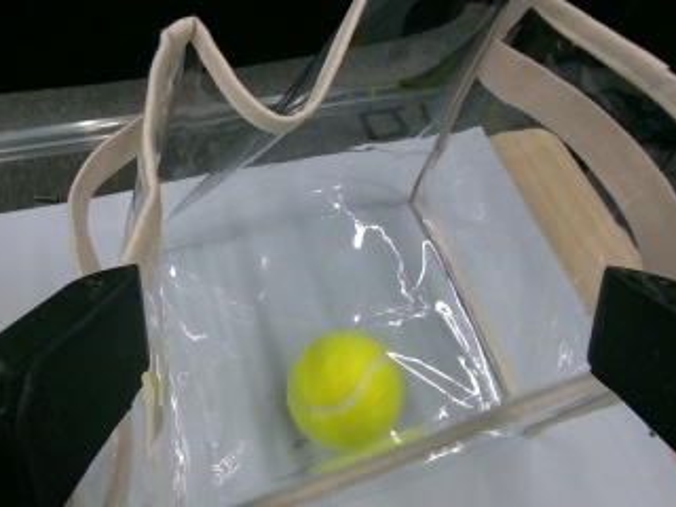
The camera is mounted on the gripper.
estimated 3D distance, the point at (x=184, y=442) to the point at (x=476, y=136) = 36.6 centimetres.
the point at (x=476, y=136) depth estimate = 44.8 centimetres.
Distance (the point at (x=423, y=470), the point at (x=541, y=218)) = 24.3 centimetres.
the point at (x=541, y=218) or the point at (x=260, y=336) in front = The point at (x=260, y=336).
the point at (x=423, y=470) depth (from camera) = 30.3 centimetres.
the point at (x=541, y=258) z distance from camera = 39.2 centimetres.
